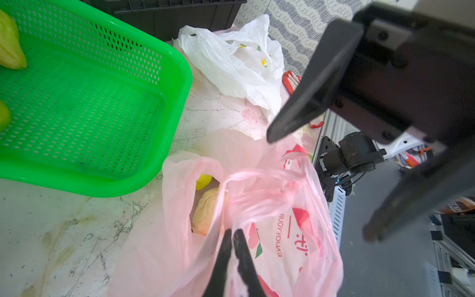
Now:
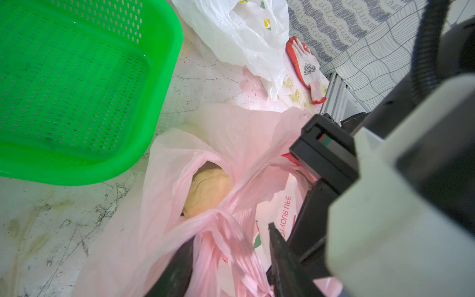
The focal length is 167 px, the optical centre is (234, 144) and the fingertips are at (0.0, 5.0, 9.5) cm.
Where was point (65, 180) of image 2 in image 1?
[95, 192]
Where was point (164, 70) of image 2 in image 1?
[177, 104]
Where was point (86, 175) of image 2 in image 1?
[113, 189]
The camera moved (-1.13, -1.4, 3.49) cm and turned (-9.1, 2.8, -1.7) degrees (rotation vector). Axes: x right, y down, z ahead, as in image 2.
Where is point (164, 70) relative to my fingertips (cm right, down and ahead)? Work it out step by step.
In image 1: (177, 104)
Lens distortion: small
Without the rotation = (177, 104) rotated by (9.1, -2.8, 1.7) degrees = (166, 72)
Shift in x = 166 - 164 = 2 px, too small to triangulate
Estimated depth ≈ 22.1 cm
Right of the camera ≈ -9.3 cm
Down from the camera ≈ -9.2 cm
Offset = (right, down, depth) - fingertips = (-9.3, -9.2, 22.1) - (0.0, 5.0, 9.5) = (-9.3, -14.2, 12.6) cm
Would the fingertips close on that exact spot? no
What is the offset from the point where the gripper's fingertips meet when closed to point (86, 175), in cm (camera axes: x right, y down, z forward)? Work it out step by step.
In image 1: (113, 189)
Lens distortion: small
Without the rotation = (113, 189) rotated by (9.1, -2.8, 1.7) degrees = (103, 159)
Shift in x = 103 - 86 = 17 px
Pixels from centre = 103 - 234 = -131 px
Depth = (focal length × move right - pixels from centre × move ahead) / shift = (167 × (-1.13) - (-131) × 3.49) / 17 = (-188.71 - (-457.19)) / 17 = 268.48 / 17 = 15.8 cm
Right of the camera = (x - centre x) × depth / focal length = (86 - 234) × 15.8 / 167 = -14.0 cm
Down from the camera = (y - centre y) × depth / focal length = (175 - 144) × 15.8 / 167 = 2.9 cm
Offset = (right, down, depth) - fingertips = (-14.0, 2.9, 15.8) - (0.0, 5.0, 9.5) = (-14.0, -2.1, 6.3) cm
Would the fingertips close on that exact spot? no
